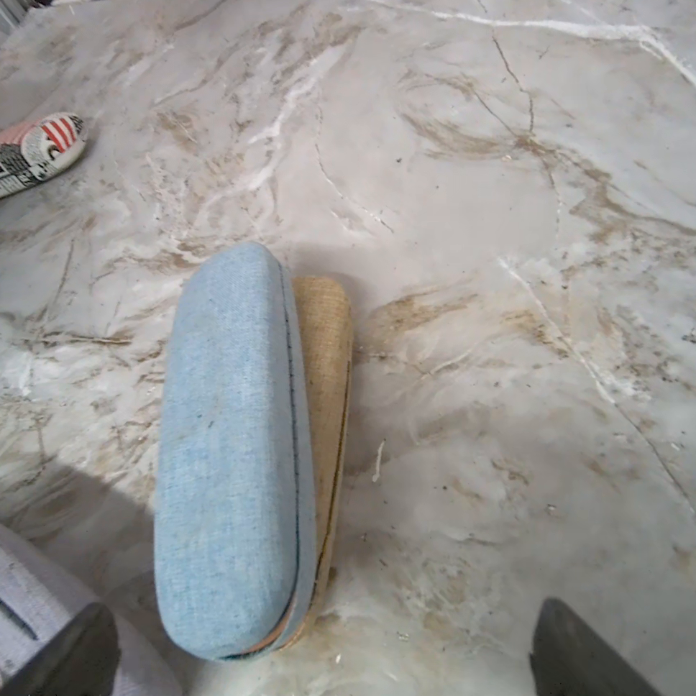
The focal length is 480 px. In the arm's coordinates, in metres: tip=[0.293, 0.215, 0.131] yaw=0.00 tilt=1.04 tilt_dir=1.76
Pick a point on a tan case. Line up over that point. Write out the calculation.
Tan case: pixel (328, 372)
Where the gripper would land: (419, 649)
Error right in the image ≈ -0.026 m
Error up in the image ≈ 0.100 m
Image right, in the arm's axes = (cos(yaw), sin(yaw)) = (cos(0.00), sin(0.00)) = (1.000, 0.000)
Image up, in the arm's axes = (-sin(yaw), cos(yaw)) = (0.000, 1.000)
Move = error right · image right + error up · image up = -0.026 · (1.000, 0.000) + 0.100 · (0.000, 1.000) = (-0.026, 0.100) m
Goal = tip + move = (0.293, 0.215) + (-0.026, 0.100) = (0.267, 0.315) m
Length of the move = √((-0.026)² + 0.100²) = 0.103 m
Already lined up (within 0.02 m)? 0.103 ≥ 0.02, so no
